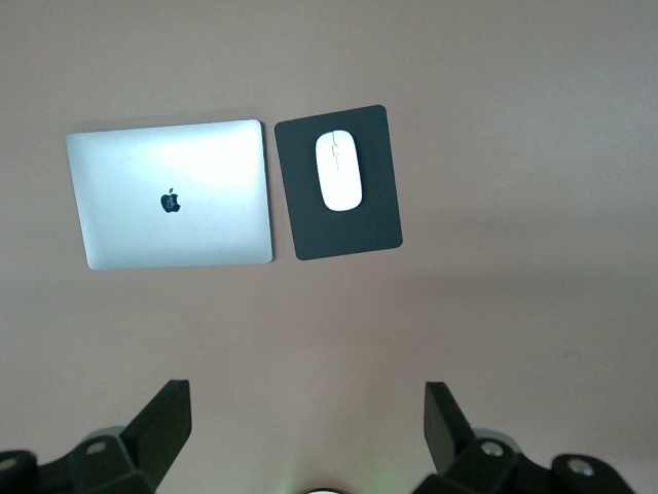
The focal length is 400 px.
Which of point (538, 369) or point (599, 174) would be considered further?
point (538, 369)

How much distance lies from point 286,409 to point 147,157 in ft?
1.500

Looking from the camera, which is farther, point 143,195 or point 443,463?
point 143,195

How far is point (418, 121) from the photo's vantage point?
1.854ft

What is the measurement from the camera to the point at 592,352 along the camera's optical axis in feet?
2.009

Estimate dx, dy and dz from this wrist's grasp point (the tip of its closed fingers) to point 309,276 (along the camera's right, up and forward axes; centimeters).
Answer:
(-2.4, 2.4, 45.5)

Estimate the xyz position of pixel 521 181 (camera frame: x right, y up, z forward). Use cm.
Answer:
(27.3, 10.0, 57.1)

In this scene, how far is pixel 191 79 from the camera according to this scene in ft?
1.886

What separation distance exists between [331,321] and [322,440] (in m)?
0.215

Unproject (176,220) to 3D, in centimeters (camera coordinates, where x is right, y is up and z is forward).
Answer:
(-24.0, 4.7, 61.2)

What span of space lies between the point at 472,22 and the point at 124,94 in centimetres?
50.5

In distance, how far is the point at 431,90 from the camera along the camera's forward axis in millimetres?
556

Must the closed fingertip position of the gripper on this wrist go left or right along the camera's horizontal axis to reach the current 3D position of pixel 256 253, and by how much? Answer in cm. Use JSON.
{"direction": "left", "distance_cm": 10.6}

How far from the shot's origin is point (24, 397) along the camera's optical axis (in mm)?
697

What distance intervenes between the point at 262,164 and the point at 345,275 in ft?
0.682

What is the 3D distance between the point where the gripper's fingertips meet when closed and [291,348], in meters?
0.493

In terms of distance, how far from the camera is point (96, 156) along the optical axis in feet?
1.977

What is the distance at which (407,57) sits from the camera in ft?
1.803

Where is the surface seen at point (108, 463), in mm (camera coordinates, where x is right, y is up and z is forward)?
(-55, -52, 97)

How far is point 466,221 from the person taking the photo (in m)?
0.587

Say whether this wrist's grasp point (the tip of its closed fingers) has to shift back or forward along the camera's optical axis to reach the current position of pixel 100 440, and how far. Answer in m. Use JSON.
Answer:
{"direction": "back", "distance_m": 0.060}

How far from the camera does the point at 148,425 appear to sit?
11.7 cm

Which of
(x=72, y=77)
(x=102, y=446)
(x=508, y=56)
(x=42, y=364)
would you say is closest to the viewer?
(x=102, y=446)

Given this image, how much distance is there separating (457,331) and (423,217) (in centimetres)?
18.8

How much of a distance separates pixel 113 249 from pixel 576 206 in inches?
27.80

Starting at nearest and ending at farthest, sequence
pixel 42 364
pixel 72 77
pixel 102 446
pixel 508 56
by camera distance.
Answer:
1. pixel 102 446
2. pixel 508 56
3. pixel 72 77
4. pixel 42 364
